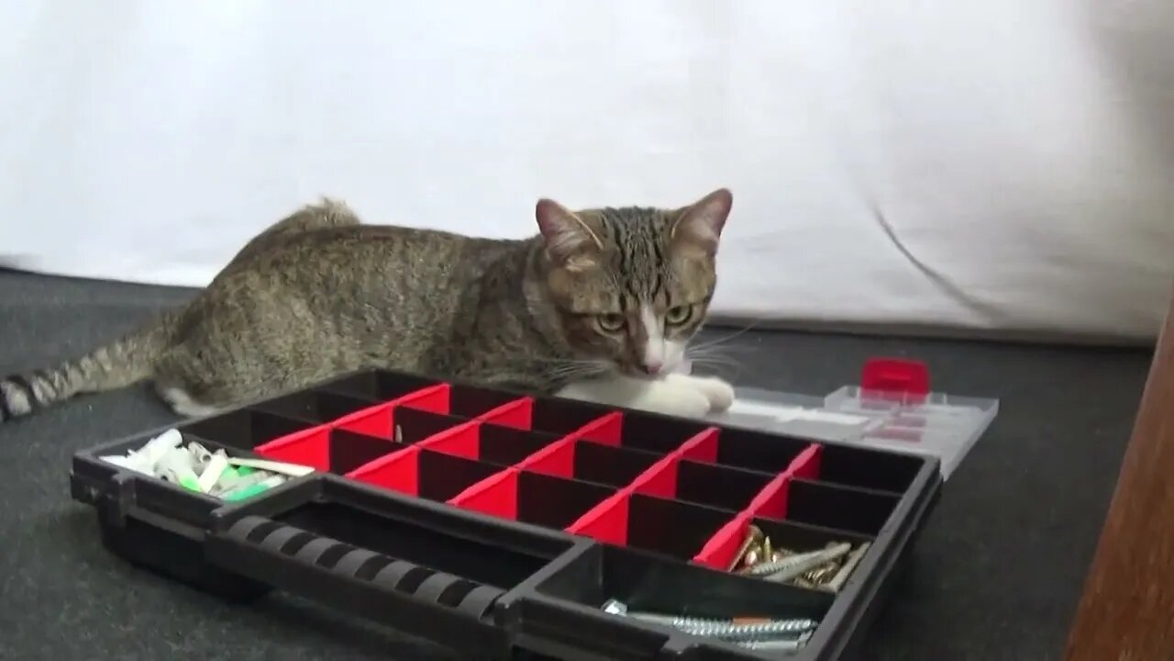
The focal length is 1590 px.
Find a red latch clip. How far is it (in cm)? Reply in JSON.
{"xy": [896, 379], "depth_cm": 97.2}
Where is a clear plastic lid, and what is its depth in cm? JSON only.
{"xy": [869, 419], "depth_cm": 91.1}
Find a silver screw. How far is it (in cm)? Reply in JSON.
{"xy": [717, 624], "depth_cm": 60.1}
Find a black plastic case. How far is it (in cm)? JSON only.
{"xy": [516, 518], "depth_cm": 71.6}
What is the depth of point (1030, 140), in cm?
110.6
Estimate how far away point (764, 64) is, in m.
1.16
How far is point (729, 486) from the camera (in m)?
0.72
